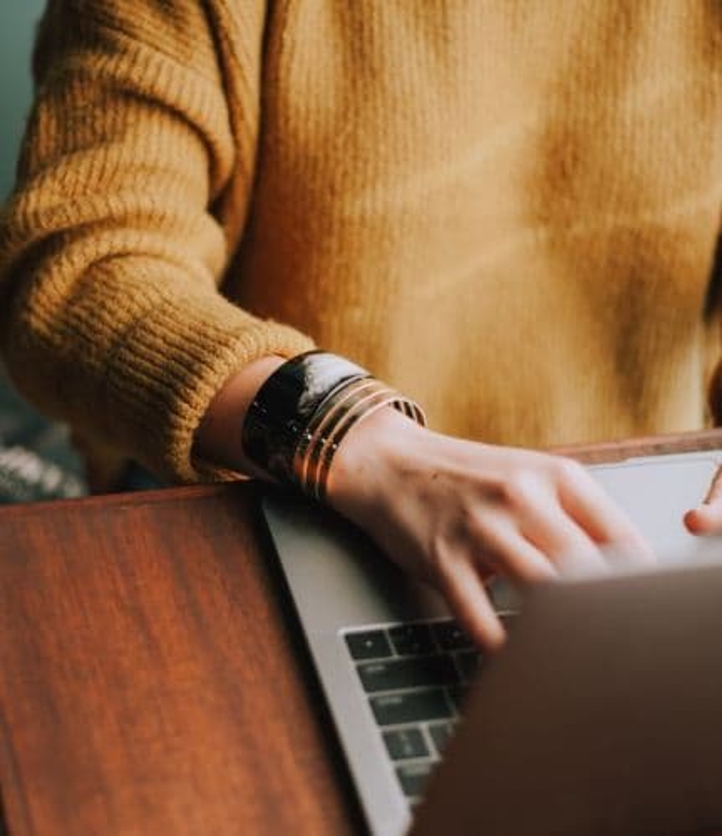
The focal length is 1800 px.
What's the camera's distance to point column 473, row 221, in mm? It's about 1074 mm away.
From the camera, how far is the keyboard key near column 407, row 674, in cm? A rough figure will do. Somewhere near 73 cm.
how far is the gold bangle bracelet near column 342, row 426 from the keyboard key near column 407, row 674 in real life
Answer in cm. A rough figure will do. Somewhere around 14 cm.
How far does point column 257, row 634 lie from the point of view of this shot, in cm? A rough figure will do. The camera is 74 cm from point column 257, row 634.
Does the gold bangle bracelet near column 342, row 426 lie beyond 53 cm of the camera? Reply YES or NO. YES
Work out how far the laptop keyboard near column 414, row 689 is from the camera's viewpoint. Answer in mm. That's 721 mm.
